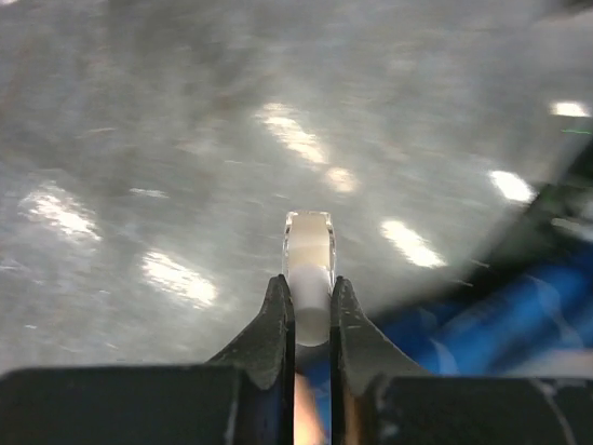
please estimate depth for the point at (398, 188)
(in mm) It's roughly 319 mm from the lens.
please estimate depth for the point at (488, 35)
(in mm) It's roughly 309 mm from the lens.
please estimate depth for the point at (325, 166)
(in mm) It's roughly 290 mm from the lens.
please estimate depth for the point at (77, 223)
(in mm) It's roughly 241 mm from the lens.
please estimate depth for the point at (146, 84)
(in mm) It's roughly 233 mm from the lens.
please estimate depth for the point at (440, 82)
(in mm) It's roughly 305 mm from the lens.
